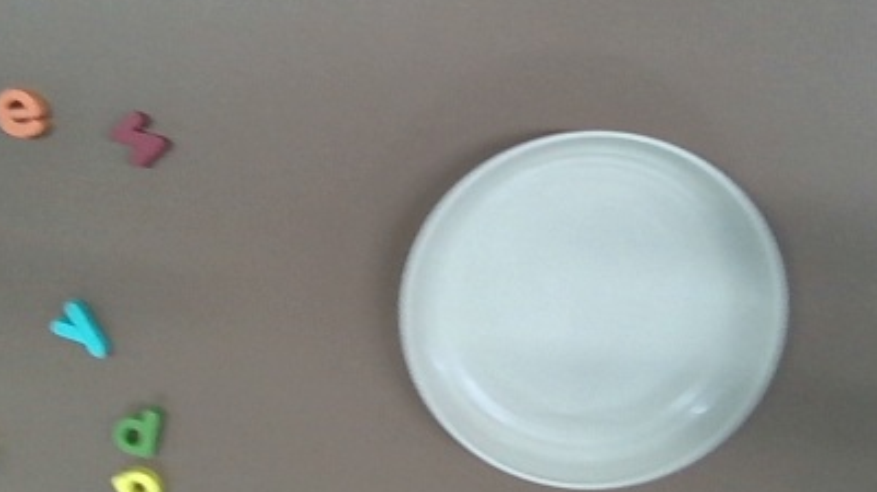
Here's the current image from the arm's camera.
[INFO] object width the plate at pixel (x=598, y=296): 8 in.
